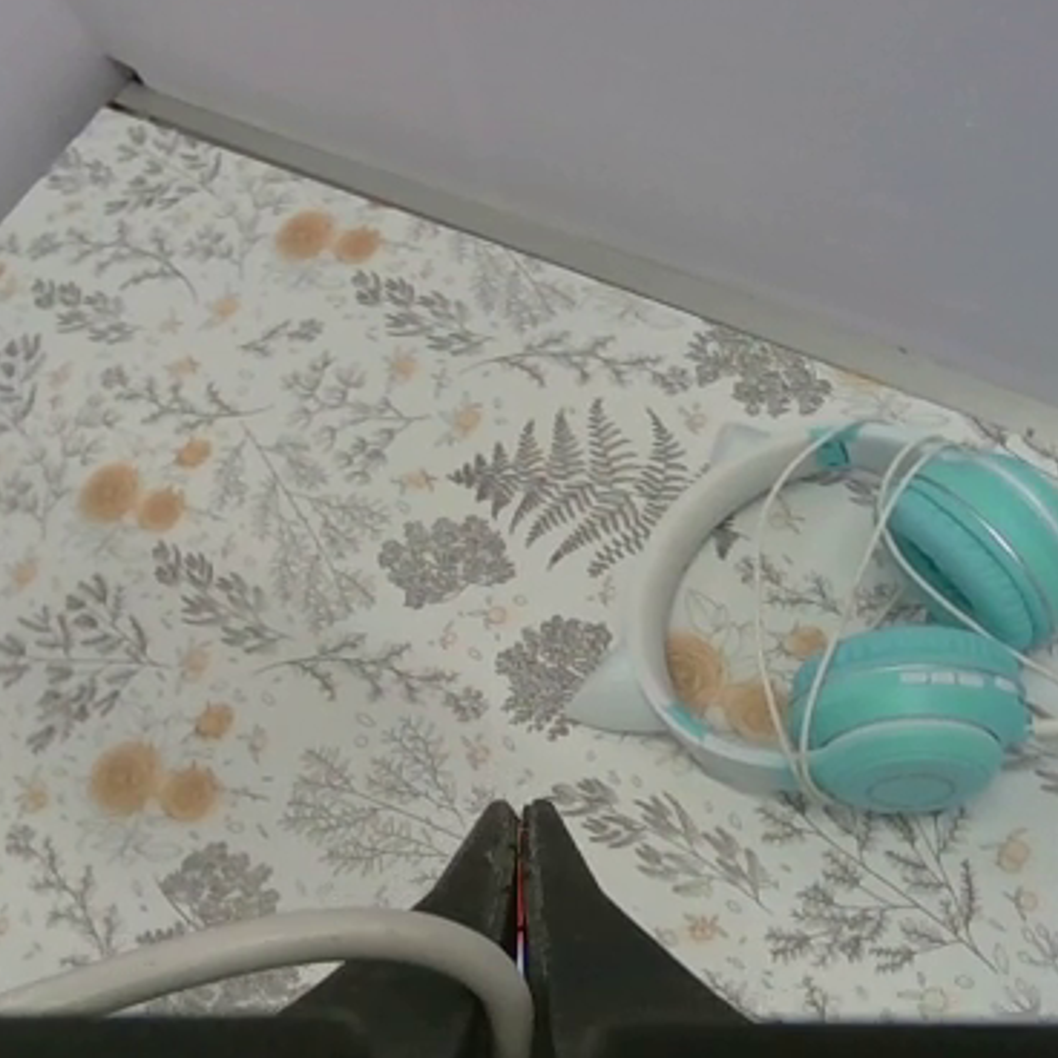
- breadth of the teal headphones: 171mm
